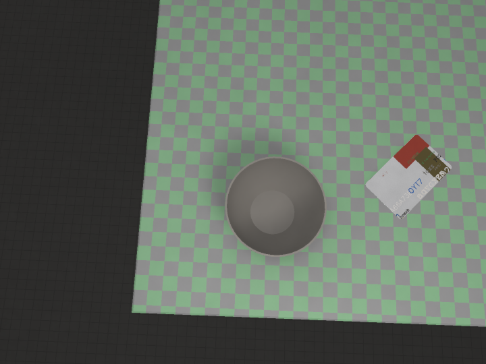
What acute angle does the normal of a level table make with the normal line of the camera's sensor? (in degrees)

Approx. 12°

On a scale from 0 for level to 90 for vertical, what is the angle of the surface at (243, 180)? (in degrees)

Approx. 67°

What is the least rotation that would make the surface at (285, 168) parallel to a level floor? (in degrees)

Approx. 68°

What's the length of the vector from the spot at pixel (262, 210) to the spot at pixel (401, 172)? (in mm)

Approx. 161 millimetres

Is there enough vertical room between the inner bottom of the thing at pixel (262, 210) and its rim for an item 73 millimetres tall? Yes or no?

No

